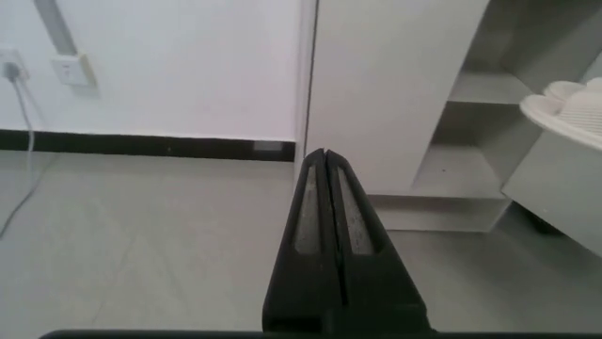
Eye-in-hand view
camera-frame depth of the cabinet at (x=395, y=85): 473mm
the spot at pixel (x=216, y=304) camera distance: 563mm
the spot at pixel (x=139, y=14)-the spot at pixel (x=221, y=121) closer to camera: the spot at pixel (x=139, y=14)
